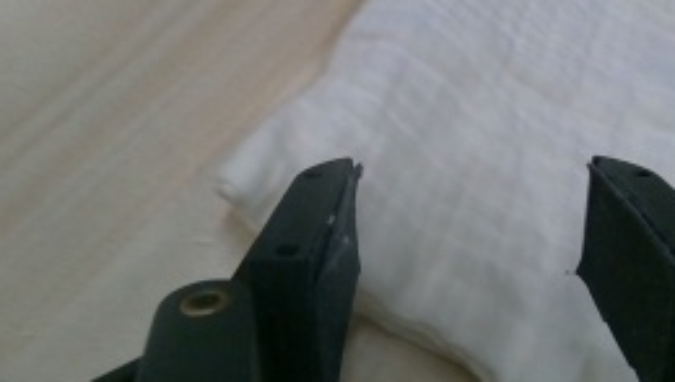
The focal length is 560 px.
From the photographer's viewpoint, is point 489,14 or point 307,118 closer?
point 307,118

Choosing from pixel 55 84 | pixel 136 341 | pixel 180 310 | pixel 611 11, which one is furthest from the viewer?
pixel 611 11

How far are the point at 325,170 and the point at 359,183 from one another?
0.01m

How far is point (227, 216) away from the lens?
12.5 centimetres

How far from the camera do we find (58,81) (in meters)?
0.14

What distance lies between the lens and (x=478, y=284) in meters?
0.12

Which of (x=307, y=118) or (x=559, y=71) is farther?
(x=559, y=71)

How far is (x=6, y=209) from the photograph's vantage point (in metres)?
0.12

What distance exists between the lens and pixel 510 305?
0.392 ft

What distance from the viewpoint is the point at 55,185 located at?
0.13 m

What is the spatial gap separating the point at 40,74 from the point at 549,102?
12.3cm

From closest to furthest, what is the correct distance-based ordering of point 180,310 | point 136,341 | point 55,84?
1. point 180,310
2. point 136,341
3. point 55,84

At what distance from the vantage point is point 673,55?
15.6 cm

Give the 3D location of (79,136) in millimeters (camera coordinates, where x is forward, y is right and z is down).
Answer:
(131, -56, -12)

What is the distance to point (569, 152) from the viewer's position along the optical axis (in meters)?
0.13

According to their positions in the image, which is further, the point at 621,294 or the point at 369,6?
the point at 369,6

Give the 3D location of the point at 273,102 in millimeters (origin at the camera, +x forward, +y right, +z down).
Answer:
(139, -15, -22)

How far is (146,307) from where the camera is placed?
0.382ft

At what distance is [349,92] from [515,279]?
55 mm

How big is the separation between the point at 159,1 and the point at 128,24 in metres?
0.01

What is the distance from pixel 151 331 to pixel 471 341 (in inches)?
2.77

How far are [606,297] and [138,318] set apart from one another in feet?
0.28

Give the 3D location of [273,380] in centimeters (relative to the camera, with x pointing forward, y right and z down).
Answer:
(7.5, -0.8, 2.4)
